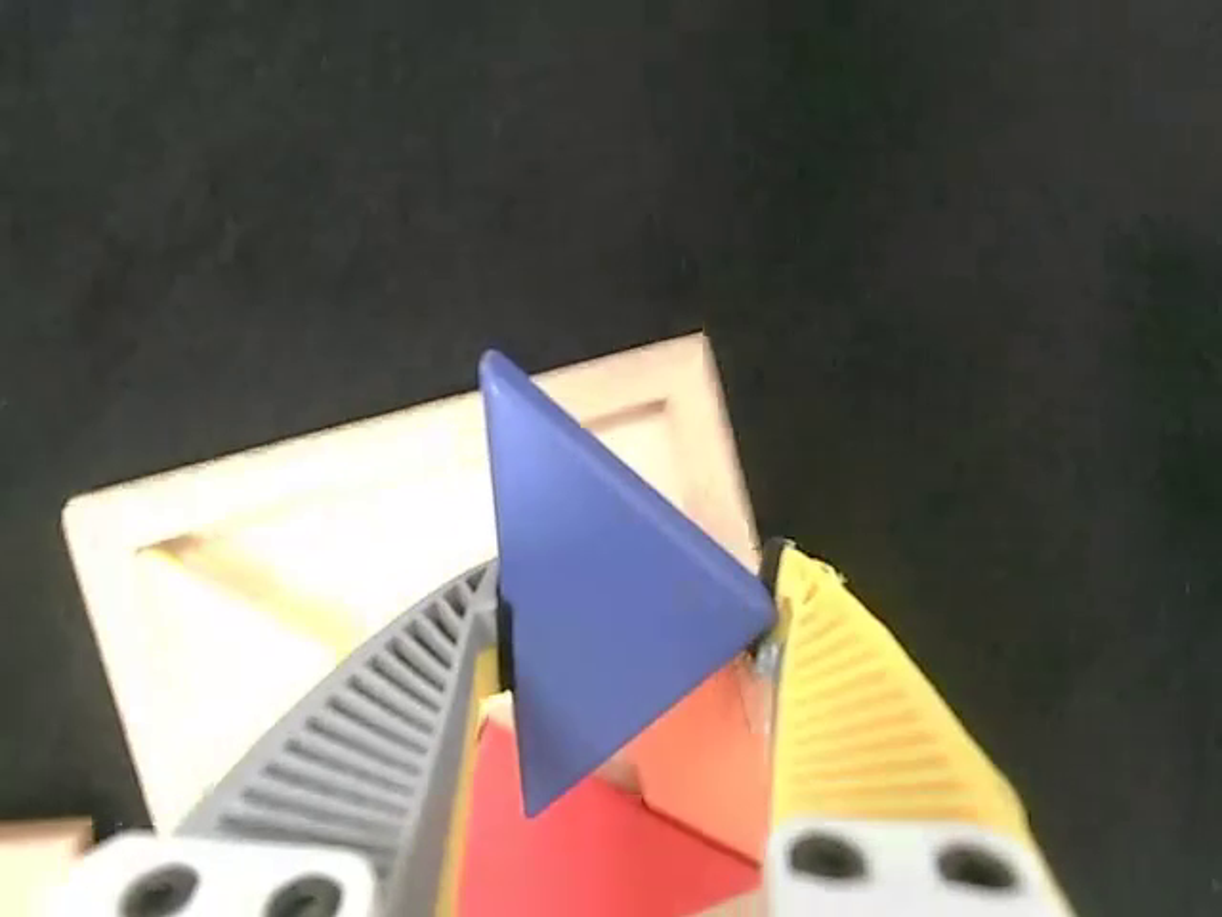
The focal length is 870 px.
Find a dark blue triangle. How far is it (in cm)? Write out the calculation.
Pixel: (631, 602)
Edge pixels: (500, 584), (732, 559)
Span in the image = √((732 - 500)² + (584 - 559)²) = 233 px
Actual span ≈ 3.1 cm
Depth = focal length · actual span / span in the image = 870 · 3.1 / 233 = 11.6 cm
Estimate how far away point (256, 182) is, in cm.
16.4
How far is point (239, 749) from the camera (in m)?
0.161
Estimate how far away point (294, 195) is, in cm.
16.6
